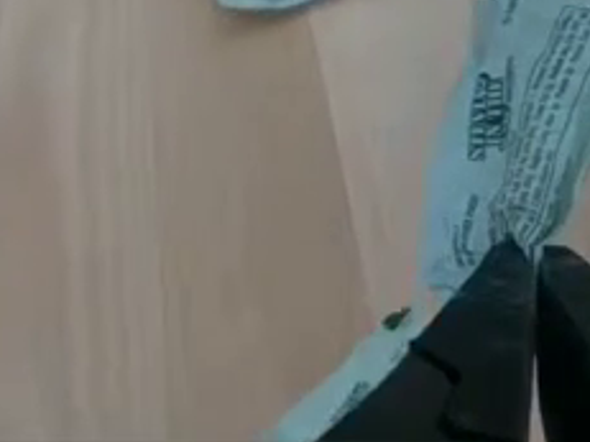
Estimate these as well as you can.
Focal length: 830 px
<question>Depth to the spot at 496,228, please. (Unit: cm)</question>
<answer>11.2 centimeters</answer>
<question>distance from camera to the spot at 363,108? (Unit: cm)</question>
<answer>22.5 centimeters</answer>
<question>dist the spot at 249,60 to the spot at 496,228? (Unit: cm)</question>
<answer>14.4 centimeters</answer>
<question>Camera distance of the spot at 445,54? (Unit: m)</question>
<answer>0.229 meters</answer>
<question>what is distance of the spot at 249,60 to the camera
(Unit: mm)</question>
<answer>242 millimeters</answer>
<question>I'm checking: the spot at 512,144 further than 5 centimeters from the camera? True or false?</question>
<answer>true</answer>
